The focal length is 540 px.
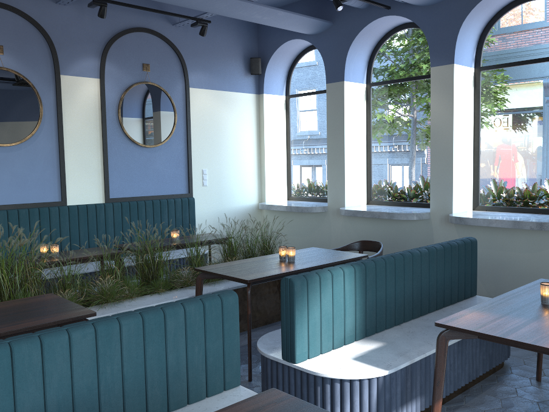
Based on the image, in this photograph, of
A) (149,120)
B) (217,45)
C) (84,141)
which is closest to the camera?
(84,141)

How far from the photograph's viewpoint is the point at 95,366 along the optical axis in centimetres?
227

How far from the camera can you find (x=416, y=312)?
12.9 feet

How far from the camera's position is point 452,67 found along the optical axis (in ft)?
19.7

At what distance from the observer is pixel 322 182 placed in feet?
27.0

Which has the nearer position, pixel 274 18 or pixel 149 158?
pixel 274 18

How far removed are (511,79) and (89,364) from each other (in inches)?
217

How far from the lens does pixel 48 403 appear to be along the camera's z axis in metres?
2.15

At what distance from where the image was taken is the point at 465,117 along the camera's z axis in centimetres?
621

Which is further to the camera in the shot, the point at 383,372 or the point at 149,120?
the point at 149,120

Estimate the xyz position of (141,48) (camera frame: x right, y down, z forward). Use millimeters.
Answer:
(-1728, -2043, 7015)

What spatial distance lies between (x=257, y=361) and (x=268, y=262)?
83 cm

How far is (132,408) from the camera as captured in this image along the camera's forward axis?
240cm

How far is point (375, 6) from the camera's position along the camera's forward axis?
6.70 meters

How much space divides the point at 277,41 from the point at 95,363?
21.6 ft

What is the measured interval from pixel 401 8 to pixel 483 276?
10.7ft

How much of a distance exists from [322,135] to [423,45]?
2.04 metres

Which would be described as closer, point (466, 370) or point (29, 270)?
point (466, 370)

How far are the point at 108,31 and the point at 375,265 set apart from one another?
4867 millimetres

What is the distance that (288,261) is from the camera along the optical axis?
4681mm

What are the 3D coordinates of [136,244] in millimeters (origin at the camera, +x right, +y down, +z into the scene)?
(-1262, 352, 4946)

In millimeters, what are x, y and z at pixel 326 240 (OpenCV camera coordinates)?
(732, 492, 7574)

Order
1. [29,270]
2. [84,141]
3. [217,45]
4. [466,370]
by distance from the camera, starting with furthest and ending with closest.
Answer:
[217,45] → [84,141] → [29,270] → [466,370]
